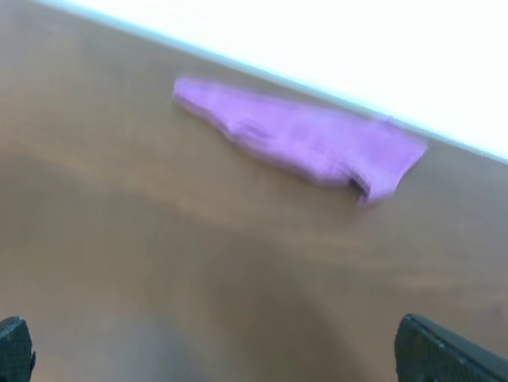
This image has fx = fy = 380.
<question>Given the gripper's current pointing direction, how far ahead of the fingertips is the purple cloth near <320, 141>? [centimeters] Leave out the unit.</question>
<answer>39</answer>
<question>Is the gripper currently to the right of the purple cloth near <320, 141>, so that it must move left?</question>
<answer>No</answer>
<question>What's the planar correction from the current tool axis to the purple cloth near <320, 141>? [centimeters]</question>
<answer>14 to the right and 5 down</answer>
